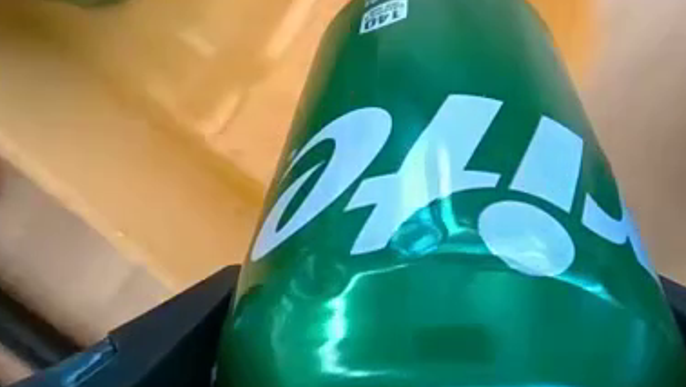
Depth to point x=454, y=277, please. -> ~6.6 centimetres
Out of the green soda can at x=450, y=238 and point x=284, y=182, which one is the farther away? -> point x=284, y=182
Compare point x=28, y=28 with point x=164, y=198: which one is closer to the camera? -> point x=164, y=198
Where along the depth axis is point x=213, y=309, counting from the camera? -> ~8.8 centimetres
